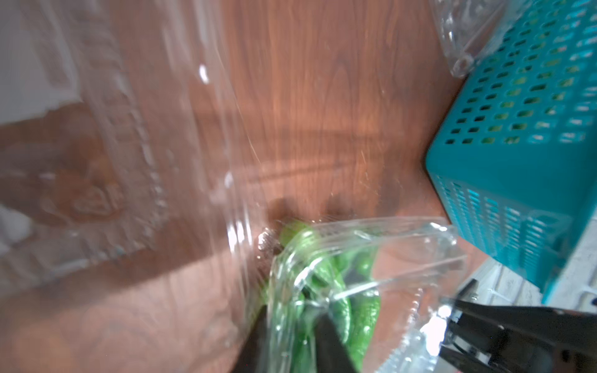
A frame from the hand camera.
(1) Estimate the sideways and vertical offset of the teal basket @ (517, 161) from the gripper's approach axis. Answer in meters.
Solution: Move the gripper 0.154m right and 0.039m up.
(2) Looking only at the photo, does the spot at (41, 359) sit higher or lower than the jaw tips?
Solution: The spot at (41, 359) is lower in the photo.
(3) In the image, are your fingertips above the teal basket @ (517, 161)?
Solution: No.
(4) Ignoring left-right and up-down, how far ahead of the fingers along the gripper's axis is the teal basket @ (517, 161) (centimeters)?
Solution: 7.5cm ahead.
